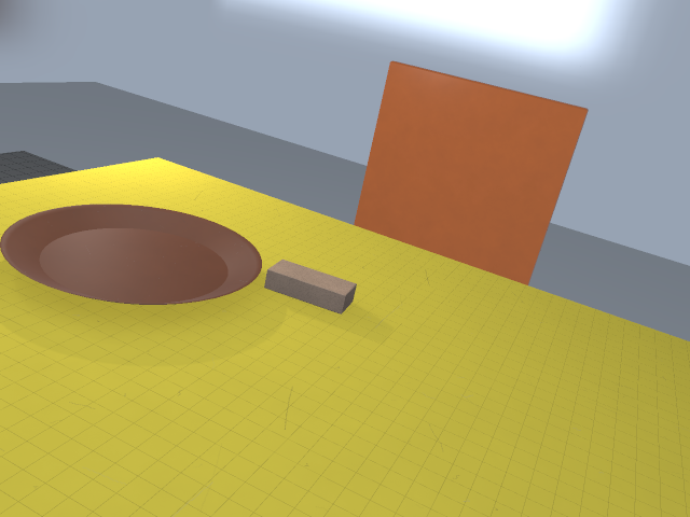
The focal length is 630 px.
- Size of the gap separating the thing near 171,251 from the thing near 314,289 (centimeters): 0.7 cm
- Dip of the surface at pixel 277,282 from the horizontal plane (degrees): 90°
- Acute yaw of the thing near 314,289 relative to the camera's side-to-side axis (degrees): 19°
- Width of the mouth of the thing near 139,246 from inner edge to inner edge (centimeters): 27.1 cm
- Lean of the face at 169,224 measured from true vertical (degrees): 62°
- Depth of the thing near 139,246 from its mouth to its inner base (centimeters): 1.9 cm
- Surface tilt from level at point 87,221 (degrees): 28°
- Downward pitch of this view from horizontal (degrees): 21°
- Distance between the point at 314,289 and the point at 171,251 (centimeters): 18.5 cm
